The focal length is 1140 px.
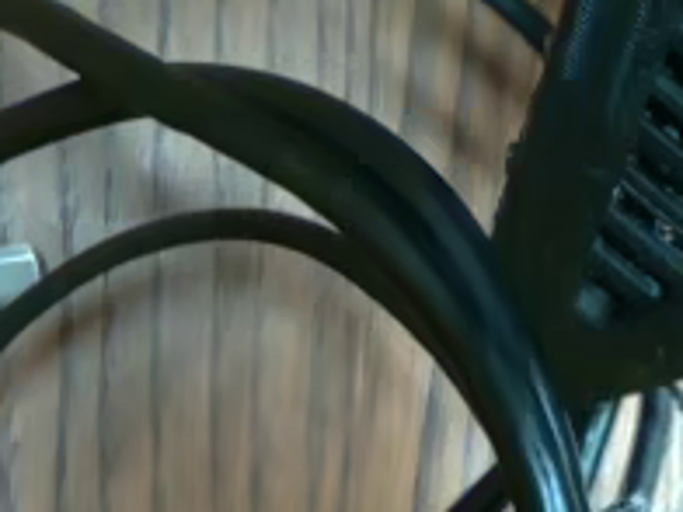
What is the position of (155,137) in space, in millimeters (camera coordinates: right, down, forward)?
(-29, -20, 195)

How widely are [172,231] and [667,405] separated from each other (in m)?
0.091

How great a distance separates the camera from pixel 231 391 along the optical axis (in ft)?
0.638

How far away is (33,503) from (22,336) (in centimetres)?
2.6

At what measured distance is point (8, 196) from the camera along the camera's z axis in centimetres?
19.3

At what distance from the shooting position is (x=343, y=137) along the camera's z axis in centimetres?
9.4

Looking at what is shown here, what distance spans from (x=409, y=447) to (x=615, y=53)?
11.2cm

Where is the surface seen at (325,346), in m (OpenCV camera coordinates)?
(-0.002, 0.015, 0.196)

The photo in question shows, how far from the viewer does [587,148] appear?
105 mm

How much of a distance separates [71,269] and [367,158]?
107 mm

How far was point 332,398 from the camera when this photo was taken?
19.6 centimetres

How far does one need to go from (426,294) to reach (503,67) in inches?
4.68

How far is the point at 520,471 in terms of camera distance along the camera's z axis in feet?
0.277

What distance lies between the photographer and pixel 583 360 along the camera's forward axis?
122mm

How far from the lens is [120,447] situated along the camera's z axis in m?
0.193

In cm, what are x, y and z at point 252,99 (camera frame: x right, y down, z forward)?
(-0.7, -1.3, 9.7)

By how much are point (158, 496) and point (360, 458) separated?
0.105ft

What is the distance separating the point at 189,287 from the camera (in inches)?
7.66
